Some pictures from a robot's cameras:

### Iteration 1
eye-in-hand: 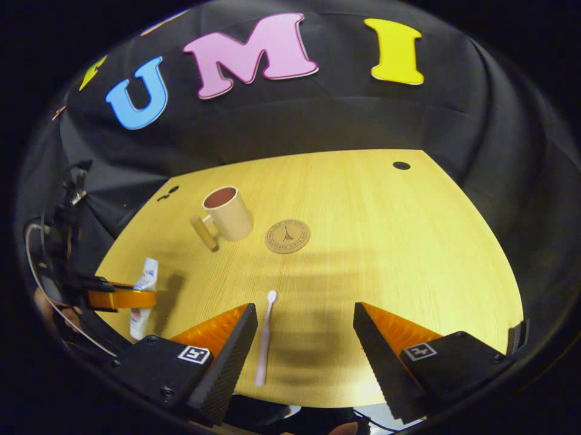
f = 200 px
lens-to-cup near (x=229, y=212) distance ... 35.3cm
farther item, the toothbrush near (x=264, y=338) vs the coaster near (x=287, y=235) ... the coaster
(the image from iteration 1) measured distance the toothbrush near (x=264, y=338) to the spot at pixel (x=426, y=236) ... 33.3cm
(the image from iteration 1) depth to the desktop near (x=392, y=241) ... 30.8cm

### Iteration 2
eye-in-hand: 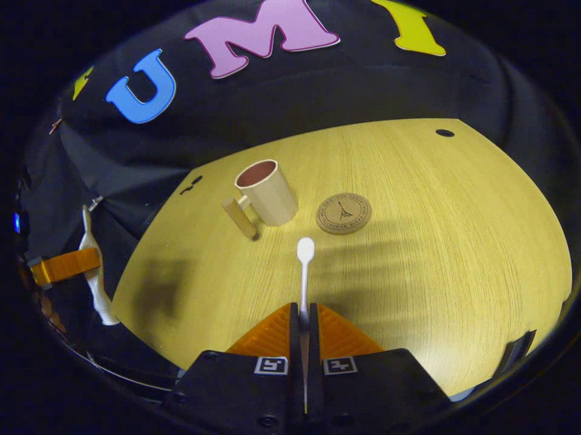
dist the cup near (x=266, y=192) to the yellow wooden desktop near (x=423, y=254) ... 24.1cm
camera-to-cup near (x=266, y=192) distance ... 28.8cm
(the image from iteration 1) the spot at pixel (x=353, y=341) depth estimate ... 19.8cm
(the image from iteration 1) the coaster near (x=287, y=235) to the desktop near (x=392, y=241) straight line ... 19.8cm
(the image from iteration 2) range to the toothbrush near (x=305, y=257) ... 15.3cm
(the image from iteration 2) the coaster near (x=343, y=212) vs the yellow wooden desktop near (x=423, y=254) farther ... the coaster
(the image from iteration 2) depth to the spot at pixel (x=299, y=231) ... 31.9cm
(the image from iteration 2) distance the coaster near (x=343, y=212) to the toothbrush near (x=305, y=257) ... 17.6cm
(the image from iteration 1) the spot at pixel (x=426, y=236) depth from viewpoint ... 29.3cm
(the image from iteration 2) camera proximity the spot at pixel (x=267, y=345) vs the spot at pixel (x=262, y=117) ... the spot at pixel (x=267, y=345)
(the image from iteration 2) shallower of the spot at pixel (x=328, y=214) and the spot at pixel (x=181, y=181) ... the spot at pixel (x=328, y=214)
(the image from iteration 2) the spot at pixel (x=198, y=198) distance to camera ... 55.5cm
